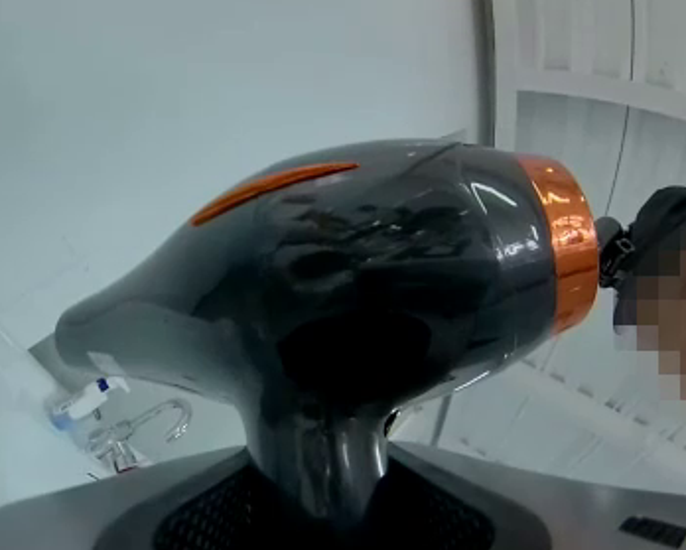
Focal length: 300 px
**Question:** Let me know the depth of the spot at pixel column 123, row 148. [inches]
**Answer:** About 17.6 inches.

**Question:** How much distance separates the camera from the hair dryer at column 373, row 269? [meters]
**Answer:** 0.078 meters.

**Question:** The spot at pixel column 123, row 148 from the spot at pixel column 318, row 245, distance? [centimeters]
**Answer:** Straight line: 58.1 centimeters.

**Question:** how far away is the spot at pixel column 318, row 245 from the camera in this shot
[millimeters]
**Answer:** Roughly 79 millimeters.

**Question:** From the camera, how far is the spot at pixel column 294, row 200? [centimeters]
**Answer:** 8.4 centimeters or so.

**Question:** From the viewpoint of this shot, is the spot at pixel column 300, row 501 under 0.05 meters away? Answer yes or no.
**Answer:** No

